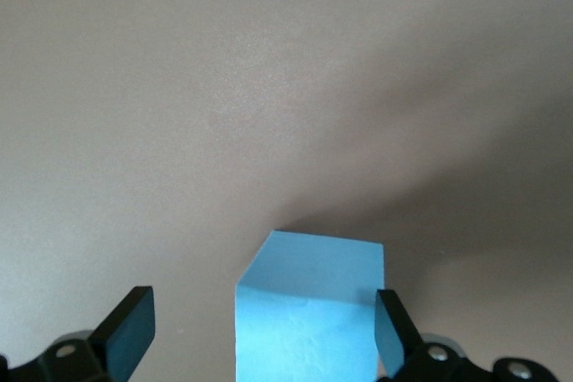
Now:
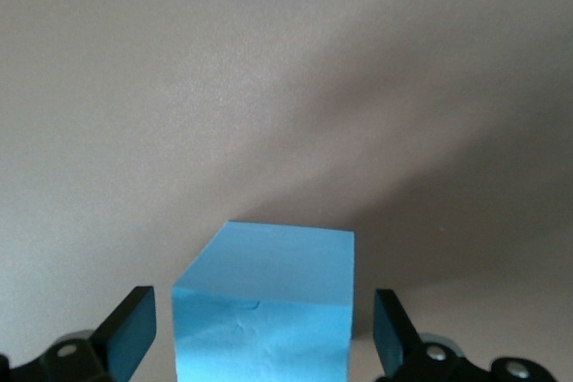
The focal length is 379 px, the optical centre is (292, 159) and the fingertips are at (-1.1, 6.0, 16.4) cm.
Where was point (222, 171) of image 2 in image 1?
[261, 182]
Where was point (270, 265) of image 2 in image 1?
[310, 270]
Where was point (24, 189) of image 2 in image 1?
[71, 193]
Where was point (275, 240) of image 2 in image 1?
[313, 247]
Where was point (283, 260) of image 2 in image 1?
[320, 266]
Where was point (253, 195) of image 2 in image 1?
[293, 206]
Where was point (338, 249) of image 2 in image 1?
[370, 259]
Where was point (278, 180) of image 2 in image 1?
[314, 194]
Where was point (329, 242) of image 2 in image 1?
[362, 251]
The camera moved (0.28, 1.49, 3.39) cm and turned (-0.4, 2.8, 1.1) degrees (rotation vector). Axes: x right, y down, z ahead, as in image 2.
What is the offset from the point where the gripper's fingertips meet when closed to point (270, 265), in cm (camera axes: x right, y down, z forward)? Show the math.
Same point in image 1: (310, 270)
Lens distortion: too large to triangulate
Depth ~ 14.2 cm
Right of the camera = (x - centre x) * depth / focal length = (270 - 292) * 14.2 / 379 = -0.8 cm
Down from the camera = (y - centre y) * depth / focal length = (265 - 159) * 14.2 / 379 = 4.0 cm
From the fingertips = (right, down, depth) - fingertips = (-0.8, 4.0, 14.2) - (-1.1, 6.0, 16.4) = (0.3, -2.0, -2.2) cm
Between the fingers? no
